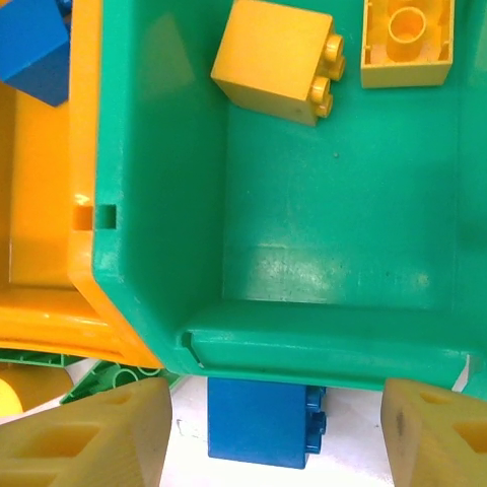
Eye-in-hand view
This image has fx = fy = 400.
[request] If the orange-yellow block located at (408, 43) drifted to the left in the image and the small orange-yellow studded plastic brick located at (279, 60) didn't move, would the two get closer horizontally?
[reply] yes
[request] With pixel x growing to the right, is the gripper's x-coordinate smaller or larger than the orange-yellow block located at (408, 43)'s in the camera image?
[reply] smaller
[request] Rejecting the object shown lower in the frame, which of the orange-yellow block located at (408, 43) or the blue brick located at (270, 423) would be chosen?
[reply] the orange-yellow block
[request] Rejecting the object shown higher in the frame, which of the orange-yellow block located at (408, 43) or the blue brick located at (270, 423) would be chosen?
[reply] the blue brick
